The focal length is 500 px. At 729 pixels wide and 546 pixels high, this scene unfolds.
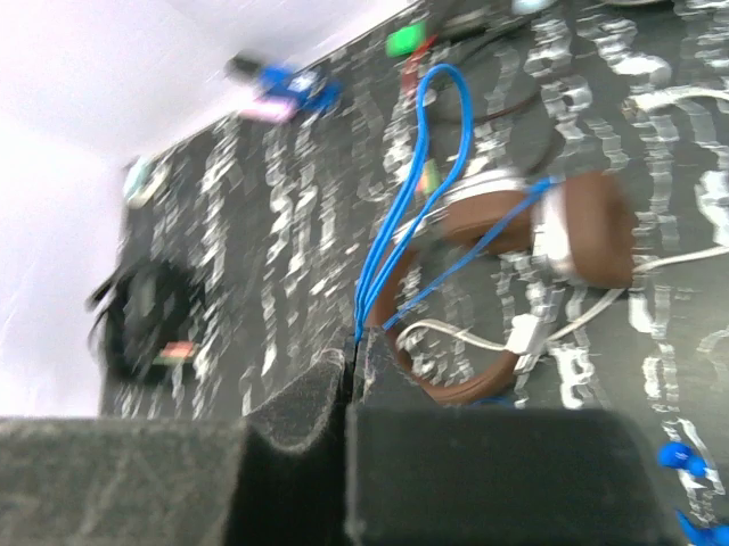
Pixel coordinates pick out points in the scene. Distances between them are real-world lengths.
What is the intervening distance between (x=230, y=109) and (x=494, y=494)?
2.449 ft

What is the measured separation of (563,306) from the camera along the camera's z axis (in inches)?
14.03

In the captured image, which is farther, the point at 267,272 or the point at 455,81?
the point at 267,272

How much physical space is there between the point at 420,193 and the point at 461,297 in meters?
0.111

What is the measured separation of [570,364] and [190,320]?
485mm

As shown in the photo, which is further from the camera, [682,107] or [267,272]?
[267,272]

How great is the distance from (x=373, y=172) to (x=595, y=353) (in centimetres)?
27.9

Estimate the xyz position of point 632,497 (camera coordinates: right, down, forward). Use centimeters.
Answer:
(1.6, 1.4, 2.9)

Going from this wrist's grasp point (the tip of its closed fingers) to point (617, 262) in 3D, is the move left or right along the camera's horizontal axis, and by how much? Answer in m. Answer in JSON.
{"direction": "right", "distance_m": 0.162}

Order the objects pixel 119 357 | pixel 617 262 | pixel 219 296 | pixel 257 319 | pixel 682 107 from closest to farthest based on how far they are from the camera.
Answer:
pixel 617 262 < pixel 682 107 < pixel 257 319 < pixel 219 296 < pixel 119 357

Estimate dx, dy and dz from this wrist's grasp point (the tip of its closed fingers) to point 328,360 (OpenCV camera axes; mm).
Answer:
(-6, 1, -37)

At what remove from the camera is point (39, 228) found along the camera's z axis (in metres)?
0.781

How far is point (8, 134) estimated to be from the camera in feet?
2.552

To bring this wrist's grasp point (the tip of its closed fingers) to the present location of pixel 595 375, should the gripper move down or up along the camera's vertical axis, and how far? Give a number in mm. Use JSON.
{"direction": "down", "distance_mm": 52}

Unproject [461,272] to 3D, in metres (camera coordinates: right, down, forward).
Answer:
(0.083, 0.000, 0.416)

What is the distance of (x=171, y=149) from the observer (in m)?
0.797

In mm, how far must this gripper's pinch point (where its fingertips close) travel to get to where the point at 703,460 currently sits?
261

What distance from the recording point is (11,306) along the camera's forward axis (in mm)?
728

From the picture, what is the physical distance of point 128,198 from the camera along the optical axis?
79.3 cm

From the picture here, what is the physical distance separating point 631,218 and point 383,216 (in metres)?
0.226

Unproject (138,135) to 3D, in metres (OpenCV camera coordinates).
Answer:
(-0.362, -0.220, 0.806)

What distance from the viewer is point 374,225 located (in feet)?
1.611

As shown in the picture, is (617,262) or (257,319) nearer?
(617,262)

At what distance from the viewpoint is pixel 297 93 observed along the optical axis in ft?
1.847

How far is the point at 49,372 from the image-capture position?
2.447ft

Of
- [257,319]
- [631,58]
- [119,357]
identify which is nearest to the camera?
[631,58]

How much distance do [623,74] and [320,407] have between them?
38.8cm
